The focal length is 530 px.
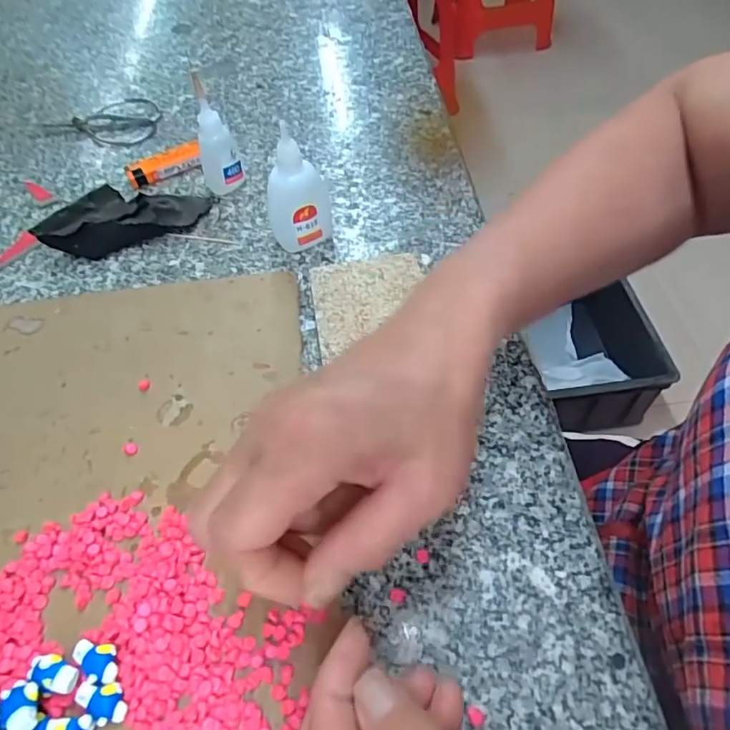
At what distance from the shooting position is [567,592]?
0.251m

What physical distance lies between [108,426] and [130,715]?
0.495 feet

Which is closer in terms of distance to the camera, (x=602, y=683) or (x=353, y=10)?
(x=602, y=683)

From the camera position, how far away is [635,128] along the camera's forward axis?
27.2 centimetres

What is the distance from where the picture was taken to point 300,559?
0.639 ft

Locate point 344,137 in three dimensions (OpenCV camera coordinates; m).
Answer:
(-0.019, -0.206, 0.482)

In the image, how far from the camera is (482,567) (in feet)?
0.851

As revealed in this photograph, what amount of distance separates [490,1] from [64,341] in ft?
8.712

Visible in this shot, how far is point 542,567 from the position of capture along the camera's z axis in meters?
0.258

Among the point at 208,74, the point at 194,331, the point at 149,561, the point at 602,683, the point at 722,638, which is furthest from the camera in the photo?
the point at 208,74

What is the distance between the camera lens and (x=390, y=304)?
13.29 inches

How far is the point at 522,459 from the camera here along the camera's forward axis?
0.954 ft

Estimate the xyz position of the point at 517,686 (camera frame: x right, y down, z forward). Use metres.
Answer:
(0.066, 0.139, 0.230)

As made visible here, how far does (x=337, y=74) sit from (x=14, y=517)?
49.6 cm

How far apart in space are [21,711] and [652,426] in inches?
47.26

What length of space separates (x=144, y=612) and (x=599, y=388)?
0.912 meters

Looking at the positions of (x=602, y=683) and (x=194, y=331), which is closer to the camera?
(x=602, y=683)

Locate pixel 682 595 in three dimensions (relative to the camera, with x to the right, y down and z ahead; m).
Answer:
(0.120, 0.087, 0.200)

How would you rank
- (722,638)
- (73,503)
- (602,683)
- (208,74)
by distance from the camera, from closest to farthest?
(722,638), (602,683), (73,503), (208,74)

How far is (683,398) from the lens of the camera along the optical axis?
111.7 cm

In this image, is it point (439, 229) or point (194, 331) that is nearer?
point (194, 331)

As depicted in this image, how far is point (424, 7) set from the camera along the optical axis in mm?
1716

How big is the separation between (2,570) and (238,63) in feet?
1.753
